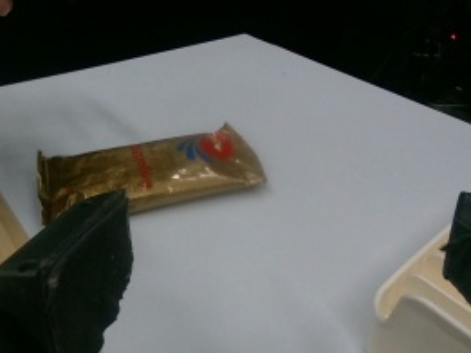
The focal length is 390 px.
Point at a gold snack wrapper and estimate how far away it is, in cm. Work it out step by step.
Location: (170, 171)
Opposite edges: (39, 189), (255, 156)
Size in pixels = √((255 − 39)² + (189 − 156)²) = 219 px
Actual size ≈ 19.1 cm
Distance = focal length × actual size ÷ size in pixels = 390 × 19.1 ÷ 219 = 34.0 cm
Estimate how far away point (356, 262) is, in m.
0.307
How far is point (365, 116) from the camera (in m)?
0.505
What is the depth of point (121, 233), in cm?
8.5
